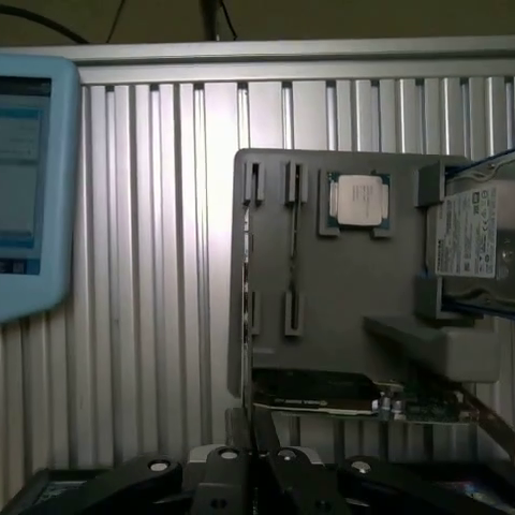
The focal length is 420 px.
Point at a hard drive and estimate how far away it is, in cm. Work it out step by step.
Pixel: (493, 225)
Edge pixels: (492, 157), (492, 313)
Size in the image = 313 - 157 = 156 px
Physical size ≈ 10.5 cm
Depth = focal length * physical size / size in the image = 420 * 10.5 / 156 = 28.3 cm
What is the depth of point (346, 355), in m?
0.367
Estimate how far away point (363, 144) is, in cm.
37.7
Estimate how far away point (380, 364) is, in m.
0.367
